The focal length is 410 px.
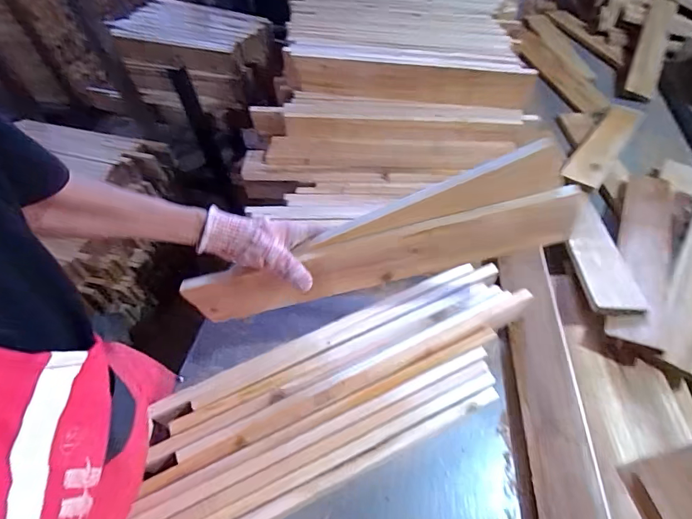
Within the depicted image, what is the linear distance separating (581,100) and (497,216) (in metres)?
1.015

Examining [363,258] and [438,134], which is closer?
[363,258]

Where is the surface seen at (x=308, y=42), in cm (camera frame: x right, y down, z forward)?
(-7.9, -47.2, 89.4)

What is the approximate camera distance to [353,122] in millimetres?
824

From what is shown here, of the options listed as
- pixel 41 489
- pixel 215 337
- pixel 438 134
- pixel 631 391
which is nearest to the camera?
pixel 41 489

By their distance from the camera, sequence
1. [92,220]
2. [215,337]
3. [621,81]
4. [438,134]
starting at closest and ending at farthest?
[92,220], [215,337], [438,134], [621,81]

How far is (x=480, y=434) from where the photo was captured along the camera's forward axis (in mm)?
565

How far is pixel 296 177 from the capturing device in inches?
31.63

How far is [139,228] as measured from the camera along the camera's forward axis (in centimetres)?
44.8

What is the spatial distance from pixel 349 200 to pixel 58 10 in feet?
6.066

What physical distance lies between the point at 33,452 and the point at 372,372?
0.383m

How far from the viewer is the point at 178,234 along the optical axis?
1.542 feet

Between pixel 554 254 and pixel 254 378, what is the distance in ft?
1.724

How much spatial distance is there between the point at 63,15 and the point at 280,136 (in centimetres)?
161.1

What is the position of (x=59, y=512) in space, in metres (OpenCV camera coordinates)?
(-0.163, 0.145, 0.248)

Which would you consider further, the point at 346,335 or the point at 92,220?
the point at 346,335

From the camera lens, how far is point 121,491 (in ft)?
1.372

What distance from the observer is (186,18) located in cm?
152.3

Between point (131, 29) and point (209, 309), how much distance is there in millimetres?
1414

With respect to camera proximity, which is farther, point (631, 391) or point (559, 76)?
point (559, 76)

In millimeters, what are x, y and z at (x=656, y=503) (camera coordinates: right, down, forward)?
(375, 294, 458)

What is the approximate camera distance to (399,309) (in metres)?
0.606

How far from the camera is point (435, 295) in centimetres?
61.4
